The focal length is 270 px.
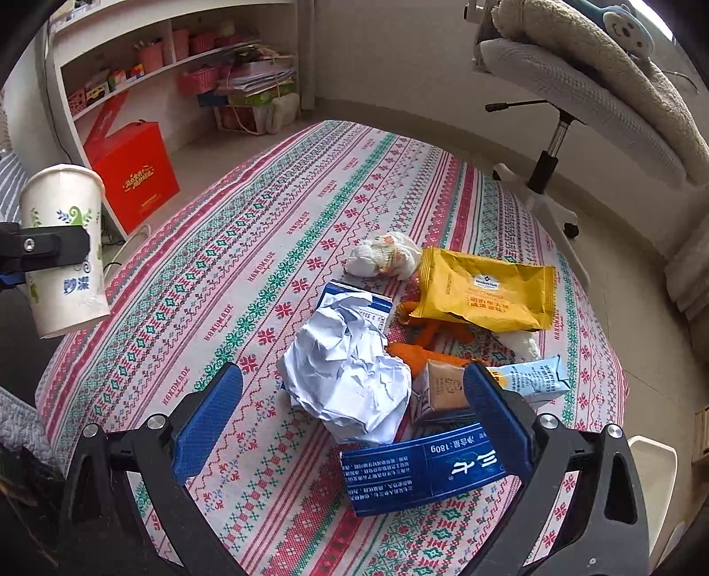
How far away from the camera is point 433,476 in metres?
0.118

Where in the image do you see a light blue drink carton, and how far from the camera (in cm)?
(527, 381), 14.9 cm

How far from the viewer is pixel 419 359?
198 mm

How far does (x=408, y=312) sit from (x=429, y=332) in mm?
24

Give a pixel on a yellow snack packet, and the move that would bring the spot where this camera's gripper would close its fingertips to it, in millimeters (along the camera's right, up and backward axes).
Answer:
(484, 289), offset (112, 37, -92)

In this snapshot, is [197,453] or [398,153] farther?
[398,153]

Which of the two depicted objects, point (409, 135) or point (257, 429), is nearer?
point (257, 429)

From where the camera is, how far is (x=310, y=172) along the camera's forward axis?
0.360 m

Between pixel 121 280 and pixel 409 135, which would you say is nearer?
pixel 121 280

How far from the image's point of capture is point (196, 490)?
139 mm

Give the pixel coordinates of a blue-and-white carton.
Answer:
(375, 313)

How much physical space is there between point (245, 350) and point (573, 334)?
0.334 metres

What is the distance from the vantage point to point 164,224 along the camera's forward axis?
29.7 centimetres

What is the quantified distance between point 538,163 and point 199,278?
75.9 centimetres

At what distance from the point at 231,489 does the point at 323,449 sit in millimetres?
80

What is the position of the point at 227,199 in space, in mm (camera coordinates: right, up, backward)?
(-172, 122, -327)

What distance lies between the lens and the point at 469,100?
33.25 inches

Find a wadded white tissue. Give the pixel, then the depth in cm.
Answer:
(383, 254), 23.5 cm

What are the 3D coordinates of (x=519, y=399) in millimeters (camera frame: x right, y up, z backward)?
(57, -38, -76)

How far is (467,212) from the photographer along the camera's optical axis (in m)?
0.328

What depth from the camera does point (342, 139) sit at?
421mm

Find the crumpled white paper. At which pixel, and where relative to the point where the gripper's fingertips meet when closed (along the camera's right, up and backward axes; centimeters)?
(348, 376), offset (-0.5, -0.8, -0.6)

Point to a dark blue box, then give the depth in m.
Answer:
[422,470], 0.121 m
